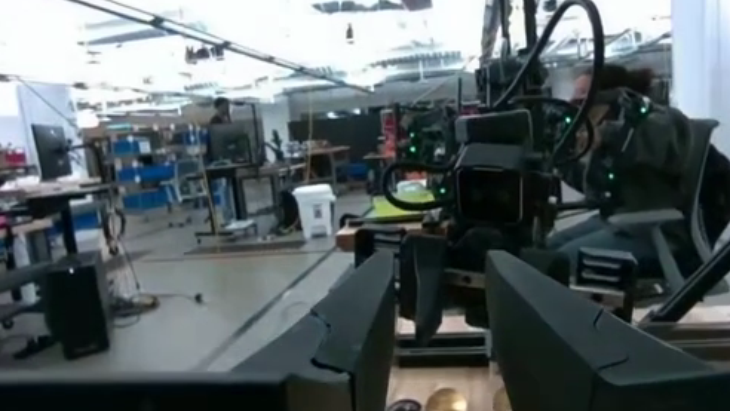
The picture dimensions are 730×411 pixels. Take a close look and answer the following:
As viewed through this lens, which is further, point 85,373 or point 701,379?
point 85,373

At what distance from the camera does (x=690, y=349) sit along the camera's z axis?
1.986ft

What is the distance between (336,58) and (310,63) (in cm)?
30.2

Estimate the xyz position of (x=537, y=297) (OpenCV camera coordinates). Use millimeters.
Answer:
(29, 15, 79)

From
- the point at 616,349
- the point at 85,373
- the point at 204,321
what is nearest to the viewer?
the point at 616,349

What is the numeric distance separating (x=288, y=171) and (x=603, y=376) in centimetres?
598.4

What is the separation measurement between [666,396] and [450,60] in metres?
5.897

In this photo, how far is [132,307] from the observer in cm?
393.4

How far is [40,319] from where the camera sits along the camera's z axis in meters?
3.924

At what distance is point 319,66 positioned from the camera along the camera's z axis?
5698 millimetres

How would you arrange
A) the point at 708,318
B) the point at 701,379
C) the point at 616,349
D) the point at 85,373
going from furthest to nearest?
the point at 85,373 > the point at 708,318 > the point at 616,349 > the point at 701,379

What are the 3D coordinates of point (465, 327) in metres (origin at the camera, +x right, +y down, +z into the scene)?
(0.164, 0.198, 0.780)

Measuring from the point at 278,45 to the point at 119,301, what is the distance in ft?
10.798

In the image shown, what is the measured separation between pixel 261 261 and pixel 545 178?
16.077 ft

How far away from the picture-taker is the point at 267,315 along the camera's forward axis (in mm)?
3539

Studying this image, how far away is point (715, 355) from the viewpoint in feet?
1.946

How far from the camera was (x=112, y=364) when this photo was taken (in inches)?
120.41

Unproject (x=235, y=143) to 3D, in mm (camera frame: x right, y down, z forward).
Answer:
(-1538, -748, 5843)

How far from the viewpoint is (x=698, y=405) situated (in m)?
0.041

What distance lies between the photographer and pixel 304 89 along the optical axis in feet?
19.599

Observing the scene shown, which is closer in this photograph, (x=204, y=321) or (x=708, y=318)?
(x=708, y=318)
